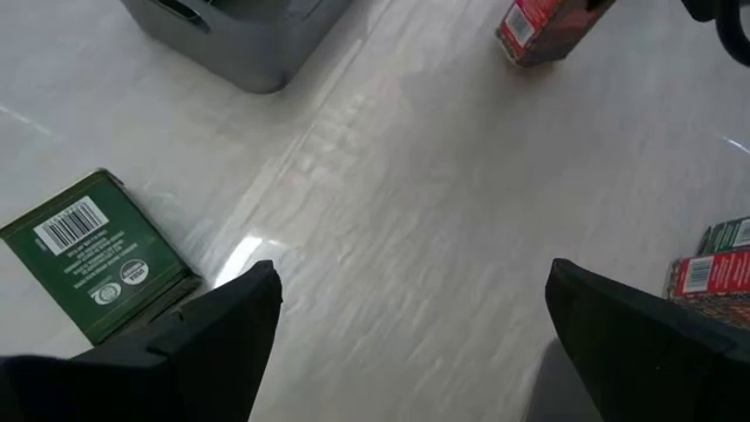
would 0.2m of forward travel leave the gripper short of the dark green carton at 87,242
Yes or no?
=> No.
Does the end effector need a leftward or rightward shift to align with the dark green carton at 87,242?
=> Left.
